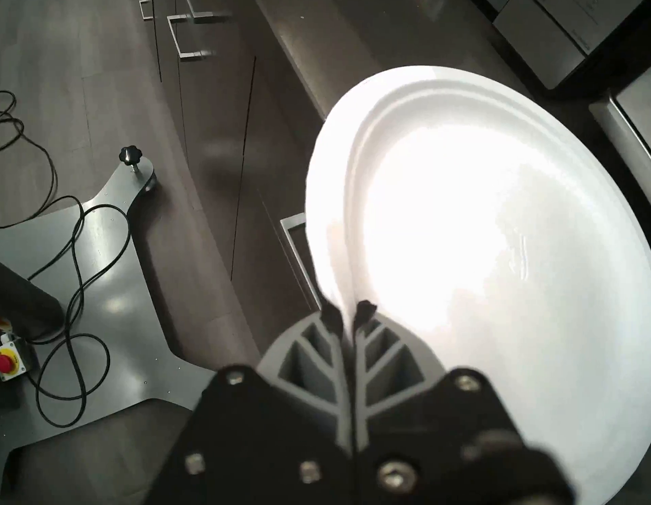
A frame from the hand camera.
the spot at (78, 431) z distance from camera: 72.2cm
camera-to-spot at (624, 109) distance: 18.9cm
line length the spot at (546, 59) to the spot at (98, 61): 146.1cm
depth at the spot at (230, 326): 91.4cm
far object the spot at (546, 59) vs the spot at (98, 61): the spot at (98, 61)
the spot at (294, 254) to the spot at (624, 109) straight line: 27.8cm
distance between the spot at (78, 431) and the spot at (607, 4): 114.5cm
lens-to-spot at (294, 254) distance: 28.0cm
